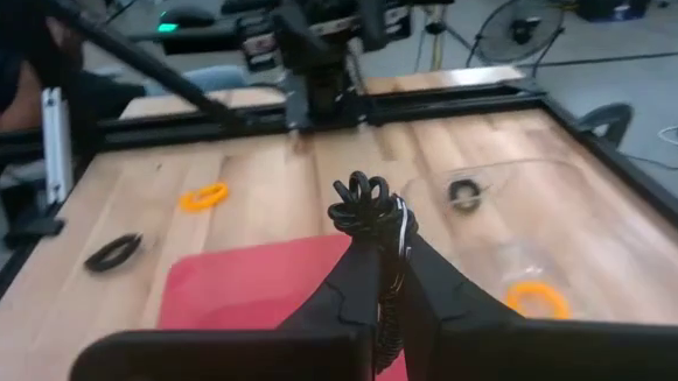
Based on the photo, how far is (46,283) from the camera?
0.391m

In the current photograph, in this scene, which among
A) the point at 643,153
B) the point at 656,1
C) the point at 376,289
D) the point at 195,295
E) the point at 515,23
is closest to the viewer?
the point at 376,289

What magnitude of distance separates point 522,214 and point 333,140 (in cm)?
28.2

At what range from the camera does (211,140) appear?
0.586 metres

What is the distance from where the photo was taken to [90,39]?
48.3cm

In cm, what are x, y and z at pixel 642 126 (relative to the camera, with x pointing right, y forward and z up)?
(173.2, 210.0, 36.6)

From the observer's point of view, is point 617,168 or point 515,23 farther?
point 515,23

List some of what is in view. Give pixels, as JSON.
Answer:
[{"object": "black spring keychain", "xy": [368, 202]}]

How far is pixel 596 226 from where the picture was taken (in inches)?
16.46

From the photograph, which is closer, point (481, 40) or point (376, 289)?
point (376, 289)

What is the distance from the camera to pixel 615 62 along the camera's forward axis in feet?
9.002

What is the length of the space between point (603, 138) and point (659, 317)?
28.6 cm

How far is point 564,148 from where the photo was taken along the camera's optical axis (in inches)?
21.04

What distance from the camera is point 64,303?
1.219ft

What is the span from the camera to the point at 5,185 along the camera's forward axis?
989 mm

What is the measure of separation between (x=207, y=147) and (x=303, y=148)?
149 millimetres

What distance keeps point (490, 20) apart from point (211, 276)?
264.0 centimetres

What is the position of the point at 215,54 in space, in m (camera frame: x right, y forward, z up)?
(-0.278, 0.848, 0.307)
